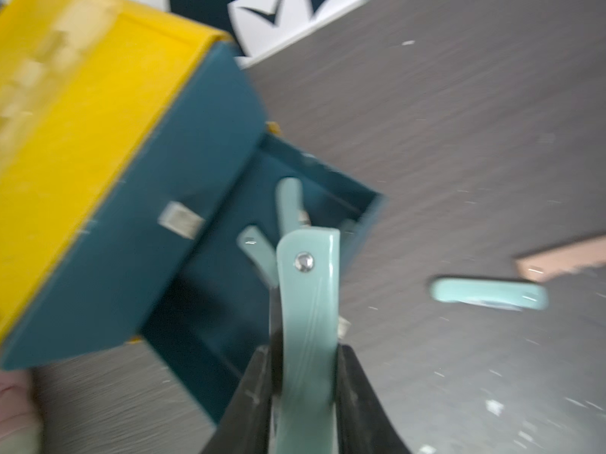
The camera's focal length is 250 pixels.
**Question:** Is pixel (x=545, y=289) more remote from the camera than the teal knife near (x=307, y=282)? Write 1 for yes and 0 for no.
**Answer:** 1

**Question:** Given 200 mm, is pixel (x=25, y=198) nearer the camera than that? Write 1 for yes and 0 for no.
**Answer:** 1

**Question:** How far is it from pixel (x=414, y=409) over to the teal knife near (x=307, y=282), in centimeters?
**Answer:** ~25.6 cm.

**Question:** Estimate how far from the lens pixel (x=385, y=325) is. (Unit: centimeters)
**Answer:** ~28.1 cm.

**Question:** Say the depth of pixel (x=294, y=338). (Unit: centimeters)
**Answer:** ~8.2 cm.

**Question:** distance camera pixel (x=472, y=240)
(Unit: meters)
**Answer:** ~0.282 m.

